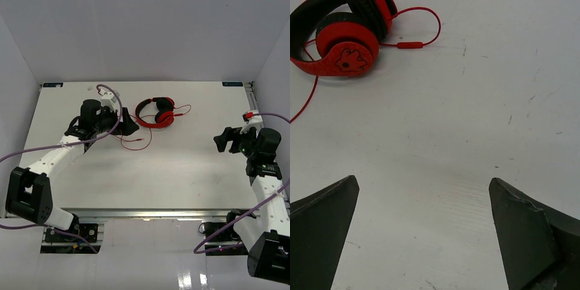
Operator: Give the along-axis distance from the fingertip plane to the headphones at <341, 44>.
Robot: 244 millimeters forward.
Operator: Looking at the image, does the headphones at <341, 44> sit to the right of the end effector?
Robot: no
